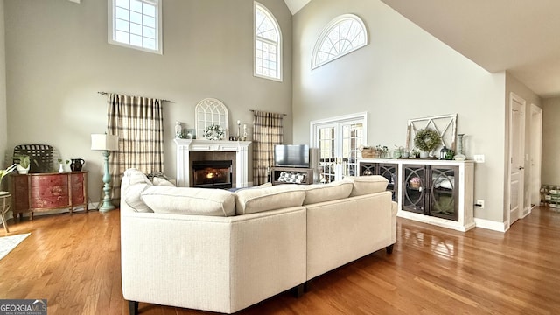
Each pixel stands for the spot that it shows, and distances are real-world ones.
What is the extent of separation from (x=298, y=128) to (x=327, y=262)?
551 centimetres

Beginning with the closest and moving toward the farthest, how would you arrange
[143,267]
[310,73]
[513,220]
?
1. [143,267]
2. [513,220]
3. [310,73]

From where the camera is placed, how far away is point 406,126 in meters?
4.29

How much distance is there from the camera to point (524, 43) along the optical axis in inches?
93.7

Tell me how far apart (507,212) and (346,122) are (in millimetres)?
3333

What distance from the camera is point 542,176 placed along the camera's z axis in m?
4.97

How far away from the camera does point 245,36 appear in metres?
6.39

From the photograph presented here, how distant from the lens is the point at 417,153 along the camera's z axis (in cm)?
392

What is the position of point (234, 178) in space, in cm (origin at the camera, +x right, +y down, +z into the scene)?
(-127, 58, 627)

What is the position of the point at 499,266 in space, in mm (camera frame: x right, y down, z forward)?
(2158, 1073, 2197)

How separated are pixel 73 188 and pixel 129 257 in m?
3.74

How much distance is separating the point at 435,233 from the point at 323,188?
2.31 meters

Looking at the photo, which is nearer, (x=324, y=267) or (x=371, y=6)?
(x=324, y=267)

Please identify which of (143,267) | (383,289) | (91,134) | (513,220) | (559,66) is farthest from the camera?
(91,134)

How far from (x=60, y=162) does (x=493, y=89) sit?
7390 millimetres

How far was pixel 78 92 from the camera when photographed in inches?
174

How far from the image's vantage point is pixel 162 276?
1.43m

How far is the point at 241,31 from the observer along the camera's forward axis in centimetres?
632

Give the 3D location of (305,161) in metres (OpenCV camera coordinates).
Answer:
(0.71, 0.11, 6.16)

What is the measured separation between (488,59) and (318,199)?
2929 mm

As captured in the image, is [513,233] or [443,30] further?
[513,233]

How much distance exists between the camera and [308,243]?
5.78 feet

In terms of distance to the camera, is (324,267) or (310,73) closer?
(324,267)
